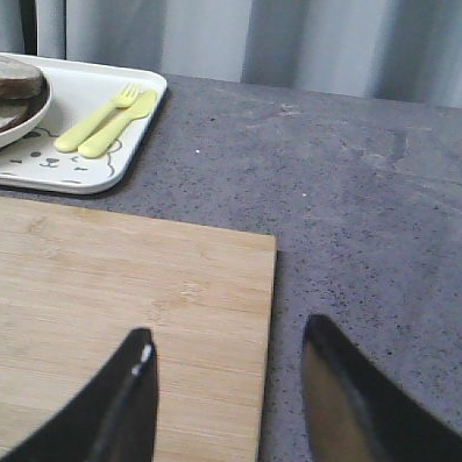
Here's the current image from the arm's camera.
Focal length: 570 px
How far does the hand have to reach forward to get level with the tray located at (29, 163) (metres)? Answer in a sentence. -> Projected onto the approach axis, the distance from the fingertips to the tray located at (29, 163) comes to 0.390m.
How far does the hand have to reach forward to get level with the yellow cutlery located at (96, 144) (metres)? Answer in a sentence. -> Projected onto the approach axis, the distance from the fingertips to the yellow cutlery located at (96, 144) comes to 0.421m.
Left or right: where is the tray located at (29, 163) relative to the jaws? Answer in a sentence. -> Measured against the claw, the tray located at (29, 163) lies left.
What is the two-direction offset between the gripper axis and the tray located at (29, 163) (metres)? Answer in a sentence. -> To center the tray located at (29, 163) on the tool axis, the gripper moves 0.177m to the left and 0.071m down.
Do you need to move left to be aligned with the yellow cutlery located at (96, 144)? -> Yes.
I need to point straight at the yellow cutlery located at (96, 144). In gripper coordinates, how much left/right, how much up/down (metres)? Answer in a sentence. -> In the gripper's own frame, pointing the fingers straight at the yellow cutlery located at (96, 144) calls for a shift of 0.124m to the left and 0.061m down.
